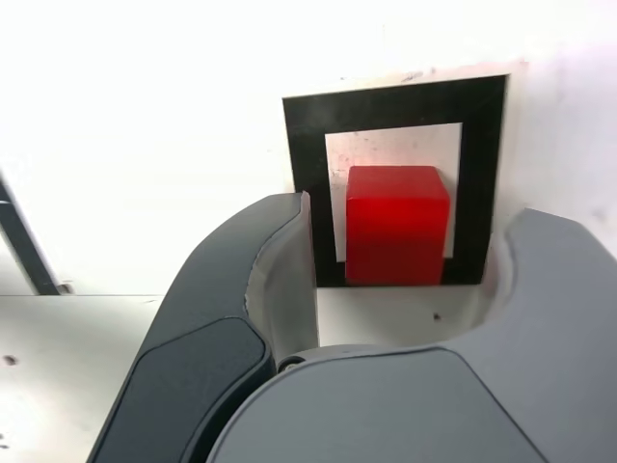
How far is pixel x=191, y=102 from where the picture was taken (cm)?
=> 17.9
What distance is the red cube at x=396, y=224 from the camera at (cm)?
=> 15.0
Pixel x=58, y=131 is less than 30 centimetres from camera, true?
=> yes
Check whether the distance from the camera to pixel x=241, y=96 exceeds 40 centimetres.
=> no
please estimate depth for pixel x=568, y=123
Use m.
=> 0.161
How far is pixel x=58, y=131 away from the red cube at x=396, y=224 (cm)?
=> 18.0
